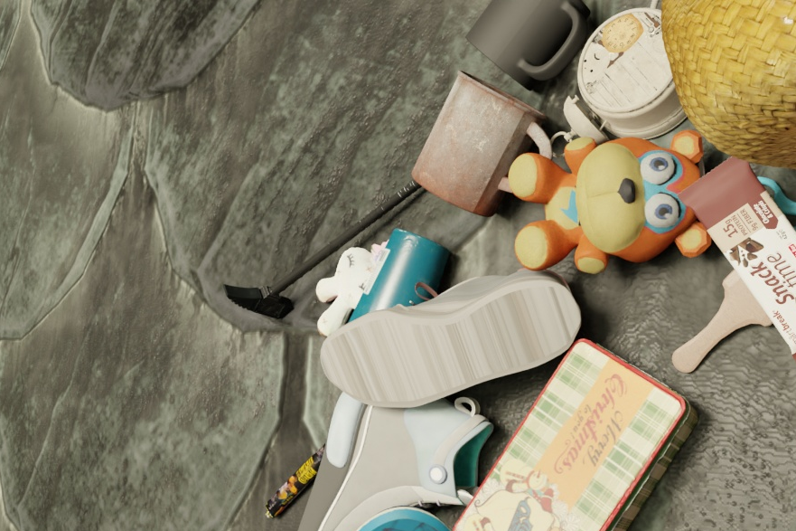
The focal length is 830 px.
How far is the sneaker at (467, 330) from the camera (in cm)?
74.1
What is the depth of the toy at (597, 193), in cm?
67.6
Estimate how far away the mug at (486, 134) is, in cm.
75.1
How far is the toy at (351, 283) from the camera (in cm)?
86.1
